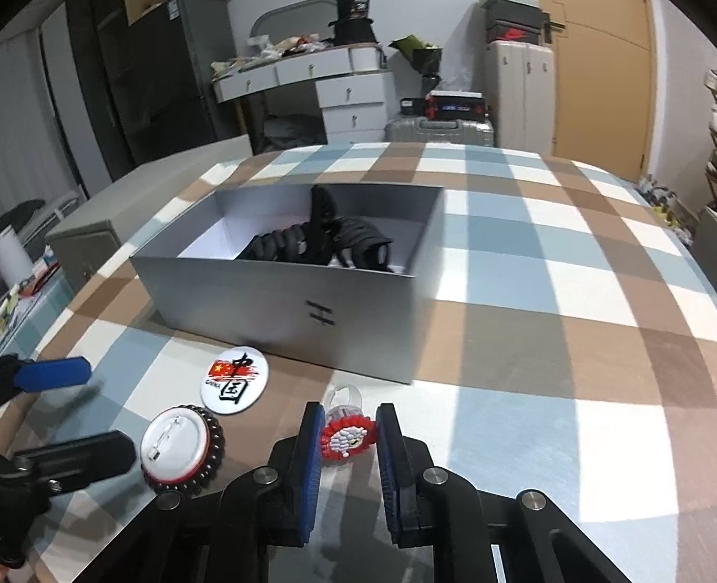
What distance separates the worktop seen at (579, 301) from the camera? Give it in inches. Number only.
7.2
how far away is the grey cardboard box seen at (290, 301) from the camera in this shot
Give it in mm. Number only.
143
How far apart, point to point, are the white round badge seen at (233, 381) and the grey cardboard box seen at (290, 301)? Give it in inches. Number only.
2.2
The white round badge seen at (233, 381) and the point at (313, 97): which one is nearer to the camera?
white round badge seen at (233, 381)
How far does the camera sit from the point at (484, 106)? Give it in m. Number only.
1.110
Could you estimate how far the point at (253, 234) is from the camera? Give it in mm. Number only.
254
